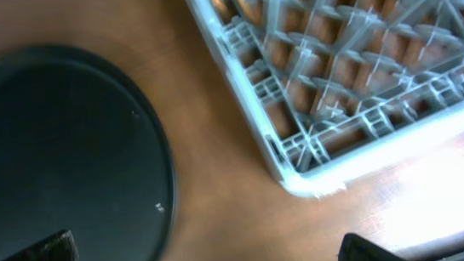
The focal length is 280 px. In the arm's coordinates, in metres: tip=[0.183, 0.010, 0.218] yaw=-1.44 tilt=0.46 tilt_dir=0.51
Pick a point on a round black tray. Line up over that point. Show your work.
Round black tray: at (54, 162)
Where the gripper would land: (242, 176)
Offset right in the picture: about -0.248 m
Offset up in the picture: about 0.011 m
Picture right, in the arm's axes = (cos(yaw), sin(yaw)) = (cos(-1.44), sin(-1.44)) = (0.130, -0.991)
Picture up, in the arm's axes = (-sin(yaw), cos(yaw)) = (0.991, 0.130)
Move = offset right * picture right + offset up * picture up = -0.248 * (0.130, -0.991) + 0.011 * (0.991, 0.130) = (-0.021, 0.247) m
Goal = tip + move = (0.183, 0.010) + (-0.021, 0.247) = (0.162, 0.257) m
Distance to move = sqrt((-0.021)^2 + 0.247^2) = 0.248 m
Lined up already (within 0.02 m)? 0.248 >= 0.02, so no
